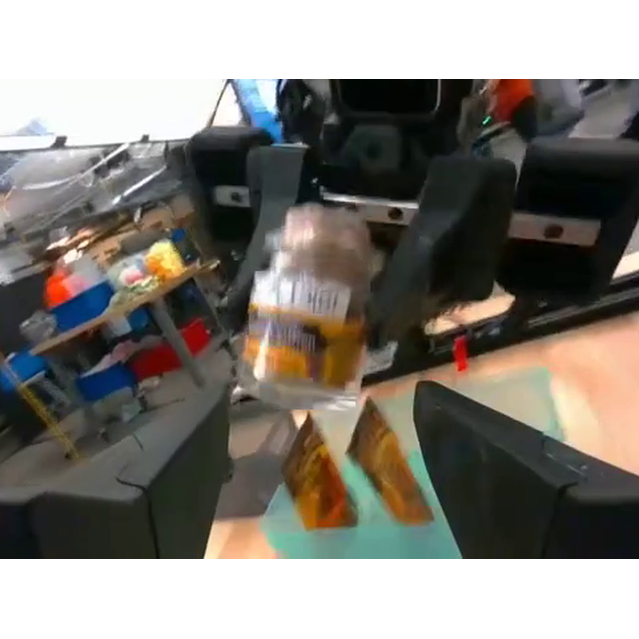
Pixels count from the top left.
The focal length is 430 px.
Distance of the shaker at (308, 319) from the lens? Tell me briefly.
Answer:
The scene depth at the shaker at (308, 319) is 12.6 cm.
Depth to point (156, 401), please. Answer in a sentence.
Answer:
From where the picture was taken, point (156, 401) is about 395.2 cm away.
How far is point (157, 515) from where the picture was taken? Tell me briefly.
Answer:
Measured from the camera, point (157, 515) is 6.0 cm away.
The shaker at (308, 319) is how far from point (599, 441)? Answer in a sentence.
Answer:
Between point (599, 441) and the shaker at (308, 319), the distance is 39.2 cm.
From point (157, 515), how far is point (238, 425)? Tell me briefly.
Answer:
As the crow flies, point (157, 515) to point (238, 425) is 59.1 cm.
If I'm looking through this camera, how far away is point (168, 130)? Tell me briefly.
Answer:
Point (168, 130) is at a depth of 449.0 cm.
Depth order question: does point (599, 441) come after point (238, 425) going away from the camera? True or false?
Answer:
False
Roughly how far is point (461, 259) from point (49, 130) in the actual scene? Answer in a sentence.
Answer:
The actual distance between point (461, 259) and point (49, 130) is close to 474.5 cm.
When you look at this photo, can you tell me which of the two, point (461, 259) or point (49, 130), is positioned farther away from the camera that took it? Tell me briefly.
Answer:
For point (461, 259) versus point (49, 130), the deeper object is point (49, 130).
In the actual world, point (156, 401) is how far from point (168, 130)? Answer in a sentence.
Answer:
The direct distance between point (156, 401) and point (168, 130) works out to 284.0 cm.
